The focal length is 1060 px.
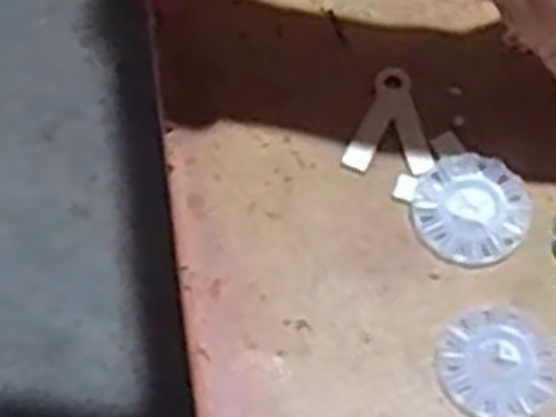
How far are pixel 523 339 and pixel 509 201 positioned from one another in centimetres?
5.1

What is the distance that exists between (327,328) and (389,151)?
0.236ft

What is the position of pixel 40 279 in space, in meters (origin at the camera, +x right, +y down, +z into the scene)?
(-0.251, 0.075, 1.112)

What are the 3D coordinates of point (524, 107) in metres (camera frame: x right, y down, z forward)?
(0.090, -0.037, 0.393)

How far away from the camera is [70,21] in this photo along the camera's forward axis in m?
1.267

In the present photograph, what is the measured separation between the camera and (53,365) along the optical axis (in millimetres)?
1083

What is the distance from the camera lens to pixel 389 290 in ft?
1.202

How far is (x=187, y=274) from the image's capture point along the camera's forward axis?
0.364m

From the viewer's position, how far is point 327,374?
352mm

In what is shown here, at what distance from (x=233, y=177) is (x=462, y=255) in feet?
0.278

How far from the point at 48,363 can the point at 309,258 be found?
76.8cm

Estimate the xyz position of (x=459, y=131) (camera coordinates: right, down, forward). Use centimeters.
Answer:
(6.6, -2.8, 39.3)

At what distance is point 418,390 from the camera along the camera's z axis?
13.82 inches

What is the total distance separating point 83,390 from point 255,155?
750 mm

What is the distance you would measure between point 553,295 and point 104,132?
89.1cm

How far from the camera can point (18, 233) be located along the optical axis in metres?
1.139

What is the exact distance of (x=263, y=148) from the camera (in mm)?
388

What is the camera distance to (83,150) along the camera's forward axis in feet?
3.891
